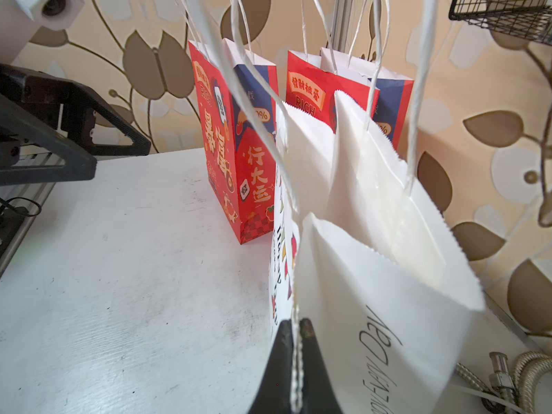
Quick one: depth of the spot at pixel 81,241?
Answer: ~44.1cm.
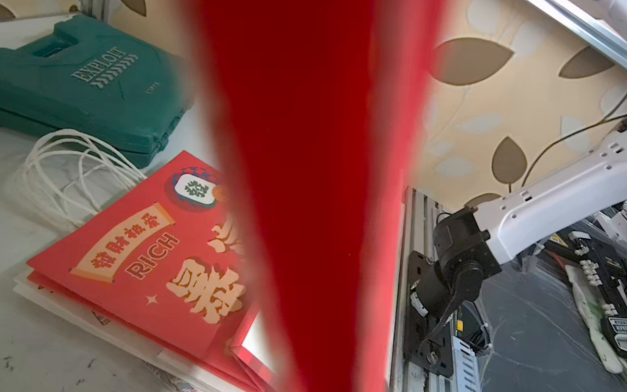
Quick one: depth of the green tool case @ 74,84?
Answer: ~46.5cm.
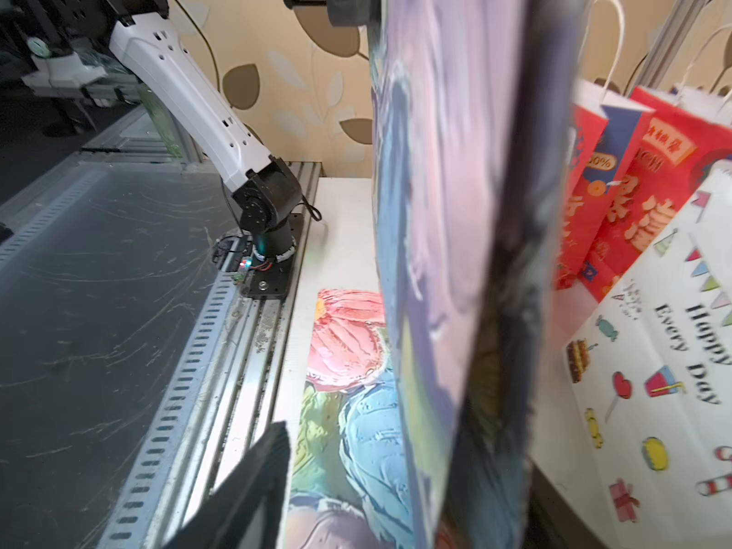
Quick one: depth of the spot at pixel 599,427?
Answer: ~31.8cm.
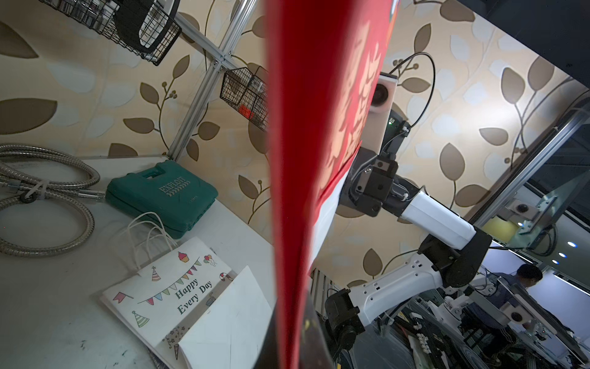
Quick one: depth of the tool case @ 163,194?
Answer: ~51.8cm.
